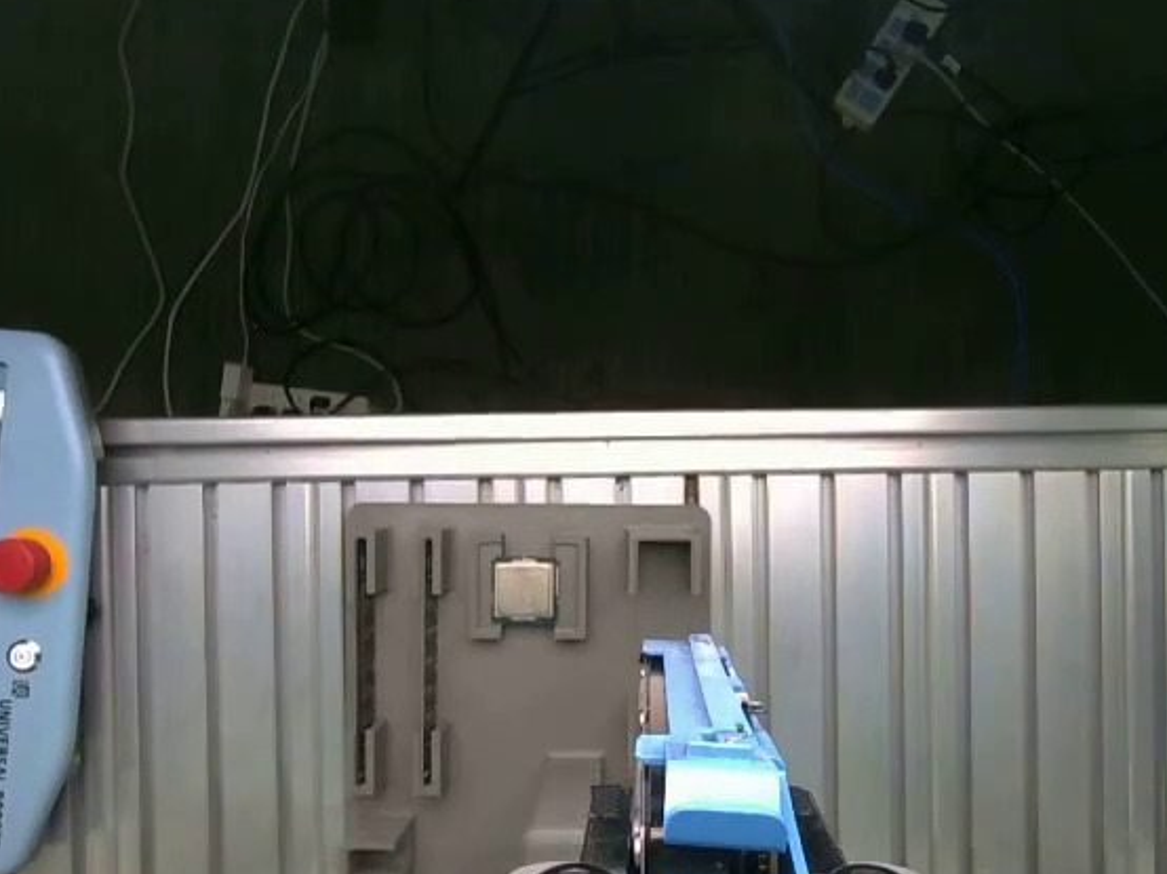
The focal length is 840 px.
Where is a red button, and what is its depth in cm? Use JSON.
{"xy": [17, 565], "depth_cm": 42.2}
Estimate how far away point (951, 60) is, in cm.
131.6
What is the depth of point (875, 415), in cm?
48.8
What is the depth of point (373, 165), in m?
1.307
